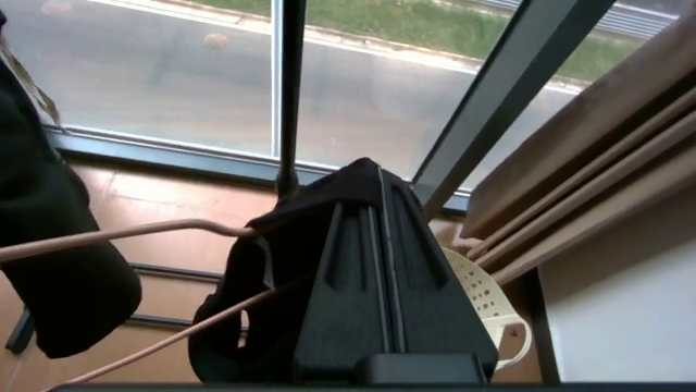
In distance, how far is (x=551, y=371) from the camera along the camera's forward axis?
1163 millimetres

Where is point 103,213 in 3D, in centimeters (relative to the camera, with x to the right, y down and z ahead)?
(-83.8, 6.1, 119.8)

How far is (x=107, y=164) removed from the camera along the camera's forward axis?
129.1 cm

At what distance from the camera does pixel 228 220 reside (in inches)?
50.58

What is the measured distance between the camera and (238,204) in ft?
4.342

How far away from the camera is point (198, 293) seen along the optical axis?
114.0cm

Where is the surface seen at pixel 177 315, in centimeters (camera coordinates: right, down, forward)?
(-53.0, 37.3, 109.4)

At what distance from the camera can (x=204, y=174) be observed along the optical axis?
1351 mm

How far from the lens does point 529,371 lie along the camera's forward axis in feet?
4.022

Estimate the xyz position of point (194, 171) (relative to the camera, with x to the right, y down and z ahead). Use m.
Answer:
(-0.584, -0.095, 1.341)

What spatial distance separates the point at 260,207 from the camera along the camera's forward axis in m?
1.339

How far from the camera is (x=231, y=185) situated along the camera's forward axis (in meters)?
1.355
